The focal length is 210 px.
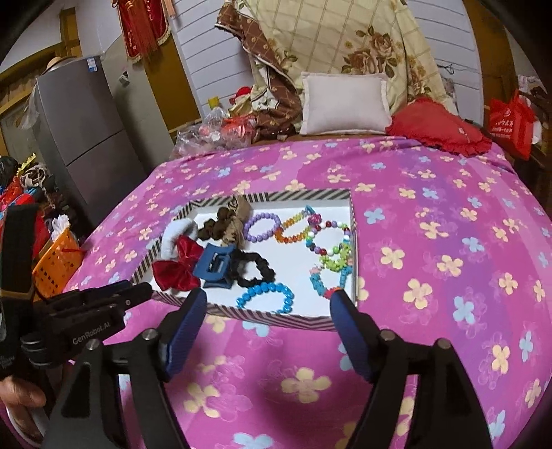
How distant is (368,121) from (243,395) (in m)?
0.93

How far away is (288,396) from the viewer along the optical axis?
160 mm

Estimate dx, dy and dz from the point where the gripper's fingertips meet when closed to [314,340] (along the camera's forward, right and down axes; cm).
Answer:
(7.1, 5.0, 7.3)

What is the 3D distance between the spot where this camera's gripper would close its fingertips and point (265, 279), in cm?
14.0

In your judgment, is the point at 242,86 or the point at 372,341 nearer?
the point at 372,341

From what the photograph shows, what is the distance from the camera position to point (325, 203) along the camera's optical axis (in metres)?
0.35

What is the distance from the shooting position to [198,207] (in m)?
0.44

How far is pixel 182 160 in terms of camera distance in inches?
34.11

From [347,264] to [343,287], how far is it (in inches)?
1.30

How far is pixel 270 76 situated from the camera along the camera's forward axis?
0.78 meters

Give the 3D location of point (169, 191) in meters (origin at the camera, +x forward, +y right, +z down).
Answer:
(0.649, -0.328, -0.152)

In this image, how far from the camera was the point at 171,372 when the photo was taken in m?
0.06

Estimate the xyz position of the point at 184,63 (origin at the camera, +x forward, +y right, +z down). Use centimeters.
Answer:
(93.5, -52.7, -110.6)

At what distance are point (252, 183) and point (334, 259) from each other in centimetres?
28.9

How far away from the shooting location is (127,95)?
1.20m

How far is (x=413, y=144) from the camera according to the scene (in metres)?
0.48

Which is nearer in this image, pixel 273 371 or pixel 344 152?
pixel 273 371

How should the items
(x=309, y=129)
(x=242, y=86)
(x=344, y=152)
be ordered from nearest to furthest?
(x=344, y=152) < (x=309, y=129) < (x=242, y=86)

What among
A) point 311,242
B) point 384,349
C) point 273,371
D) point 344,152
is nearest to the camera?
point 384,349

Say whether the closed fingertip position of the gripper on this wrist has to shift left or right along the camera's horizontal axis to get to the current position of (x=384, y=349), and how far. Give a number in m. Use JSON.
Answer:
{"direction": "right", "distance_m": 0.045}

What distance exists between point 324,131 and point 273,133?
0.757 ft

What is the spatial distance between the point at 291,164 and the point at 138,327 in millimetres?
492

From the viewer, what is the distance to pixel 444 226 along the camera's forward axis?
25.1 centimetres

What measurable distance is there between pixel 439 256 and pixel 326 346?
201mm

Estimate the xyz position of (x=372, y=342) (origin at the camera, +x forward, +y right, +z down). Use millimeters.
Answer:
(68, 42, 42)

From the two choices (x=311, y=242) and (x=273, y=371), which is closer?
(x=273, y=371)

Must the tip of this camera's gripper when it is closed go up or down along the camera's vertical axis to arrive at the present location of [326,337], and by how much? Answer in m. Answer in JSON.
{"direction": "down", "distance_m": 0.070}
